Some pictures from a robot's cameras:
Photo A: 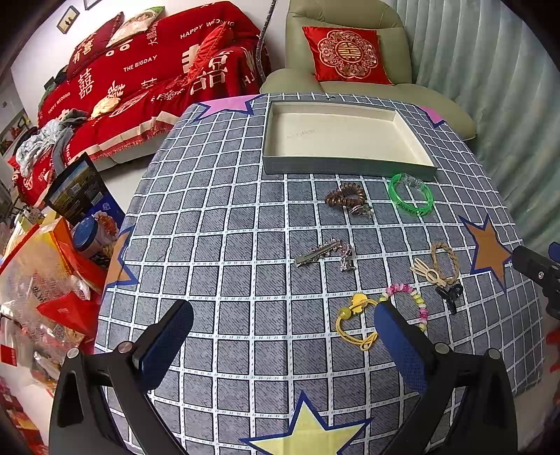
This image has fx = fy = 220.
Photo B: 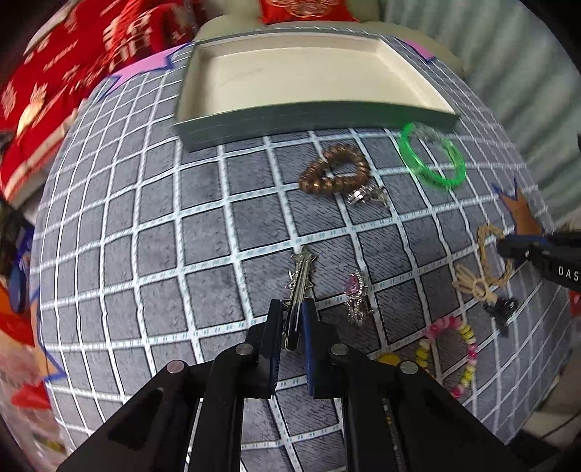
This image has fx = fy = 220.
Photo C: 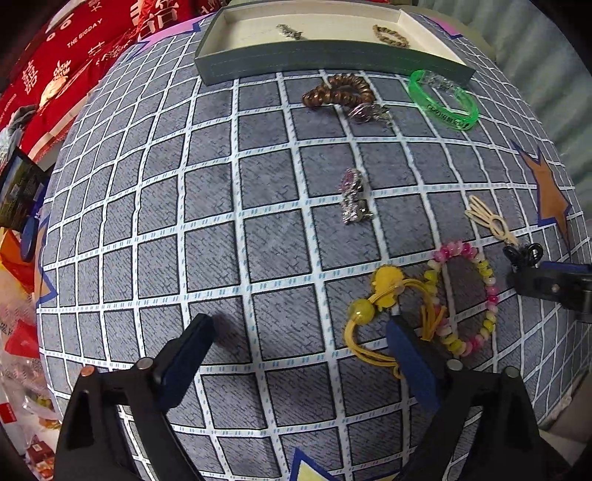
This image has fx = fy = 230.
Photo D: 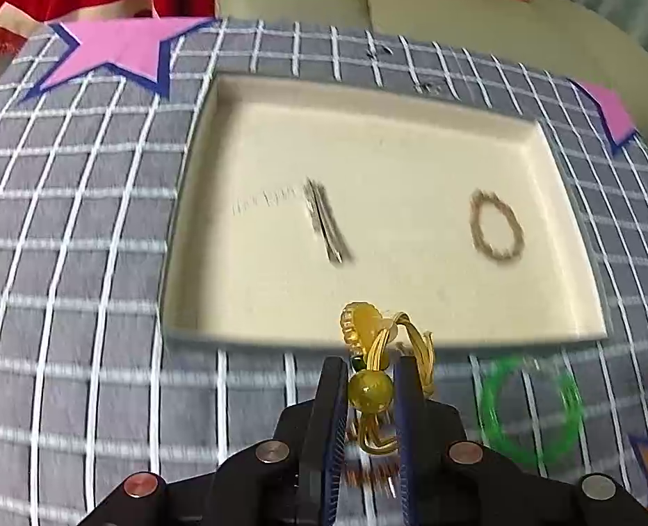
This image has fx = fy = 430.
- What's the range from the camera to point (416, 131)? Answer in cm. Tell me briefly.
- 35.2 cm from the camera.
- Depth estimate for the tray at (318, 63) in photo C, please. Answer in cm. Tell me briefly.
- It's roughly 15.4 cm from the lens.
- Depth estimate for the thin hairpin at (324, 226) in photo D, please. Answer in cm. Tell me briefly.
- The thin hairpin at (324, 226) in photo D sits about 28.8 cm away.
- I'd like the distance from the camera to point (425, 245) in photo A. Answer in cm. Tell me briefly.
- I'd estimate 24.7 cm.
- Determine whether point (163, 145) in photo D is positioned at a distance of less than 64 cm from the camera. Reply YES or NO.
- YES
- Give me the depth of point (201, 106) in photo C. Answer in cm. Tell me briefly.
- I'd estimate 15.1 cm.
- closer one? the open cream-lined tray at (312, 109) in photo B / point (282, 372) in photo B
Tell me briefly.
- Going with point (282, 372) in photo B.
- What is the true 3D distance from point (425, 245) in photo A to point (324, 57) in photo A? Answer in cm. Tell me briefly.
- About 103.0 cm, straight-line.
